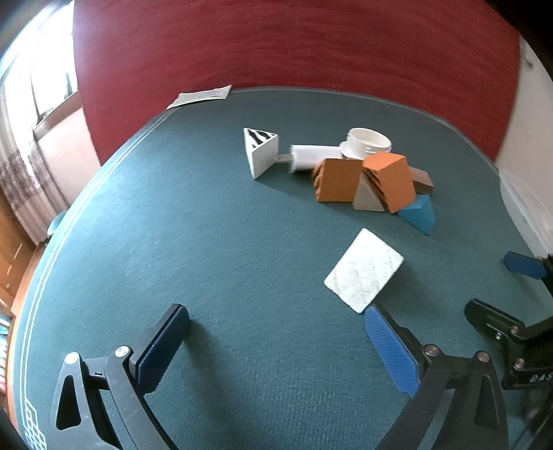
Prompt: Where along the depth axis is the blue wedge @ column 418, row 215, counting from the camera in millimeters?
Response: 147 mm

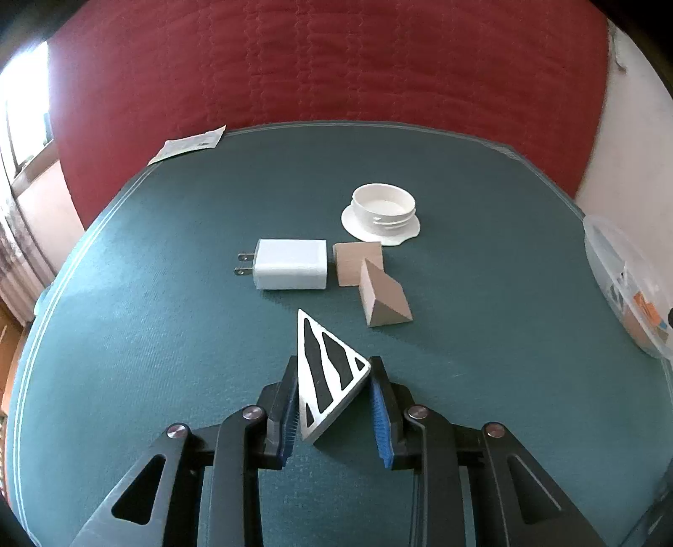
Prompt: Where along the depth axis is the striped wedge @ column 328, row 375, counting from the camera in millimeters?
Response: 99 mm

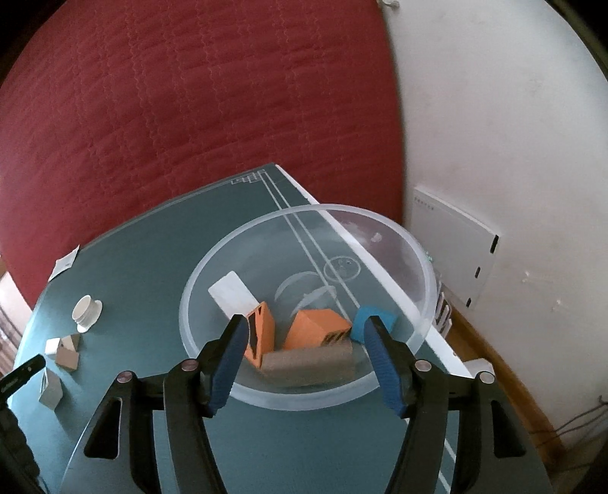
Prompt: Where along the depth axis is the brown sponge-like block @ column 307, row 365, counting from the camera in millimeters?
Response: 138 mm

